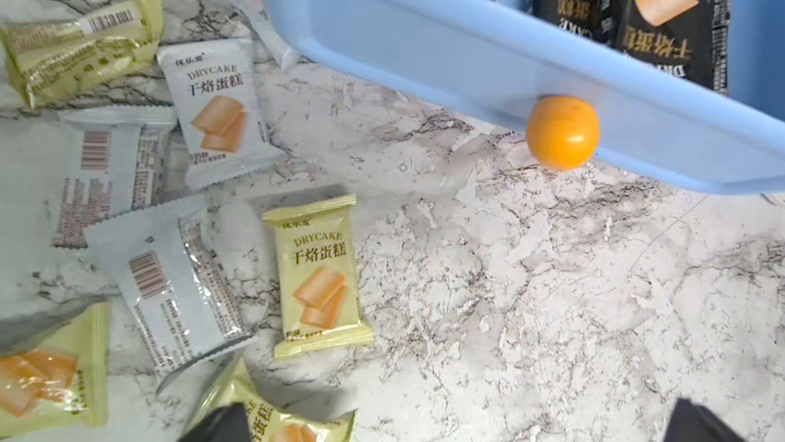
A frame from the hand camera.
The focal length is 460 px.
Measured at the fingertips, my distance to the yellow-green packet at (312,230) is 19.0 cm.
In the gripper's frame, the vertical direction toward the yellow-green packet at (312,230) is down.
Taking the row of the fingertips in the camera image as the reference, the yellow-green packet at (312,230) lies above it.
